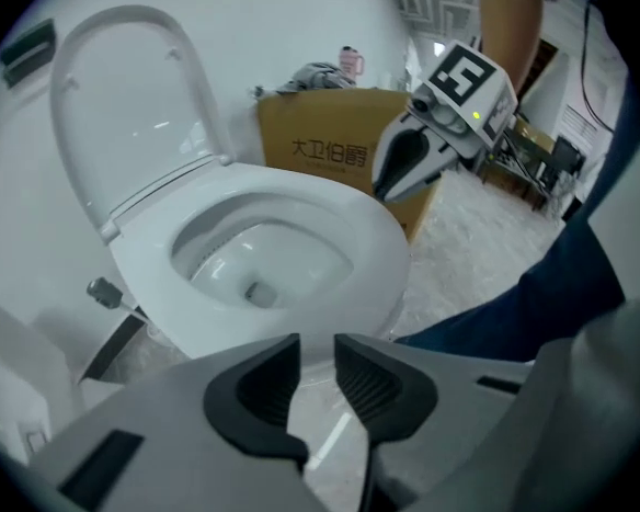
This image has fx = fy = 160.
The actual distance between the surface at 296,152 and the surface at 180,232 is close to 59.1 centimeters.
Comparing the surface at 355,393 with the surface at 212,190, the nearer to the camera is the surface at 355,393.
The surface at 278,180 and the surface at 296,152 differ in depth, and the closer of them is the surface at 278,180.
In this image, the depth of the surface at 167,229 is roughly 24.3 centimeters.
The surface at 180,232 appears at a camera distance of 26.0 centimeters.
